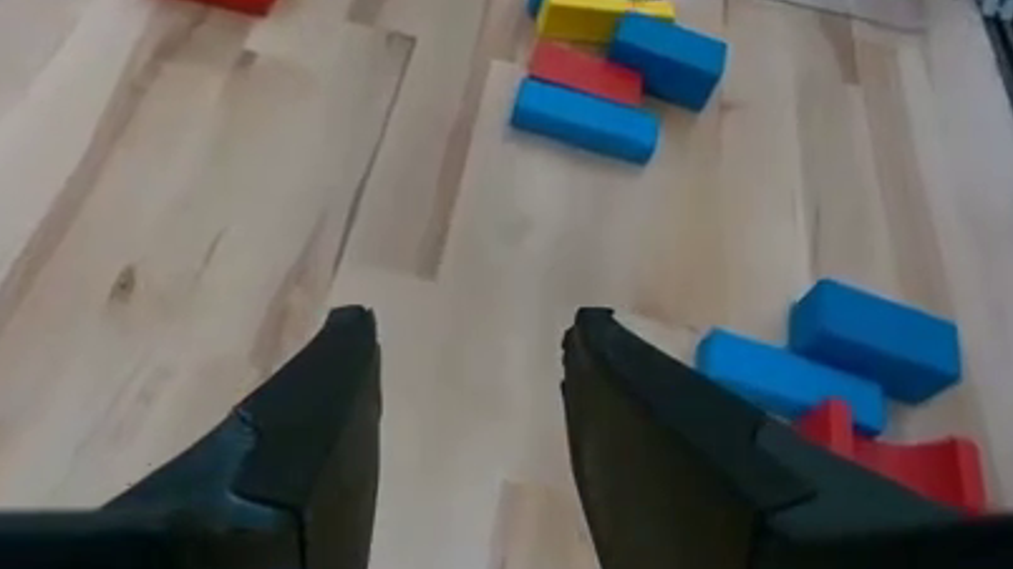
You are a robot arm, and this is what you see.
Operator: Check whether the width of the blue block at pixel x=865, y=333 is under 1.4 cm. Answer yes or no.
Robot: no
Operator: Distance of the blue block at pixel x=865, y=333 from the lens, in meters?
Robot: Roughly 0.346 m from the viewpoint.
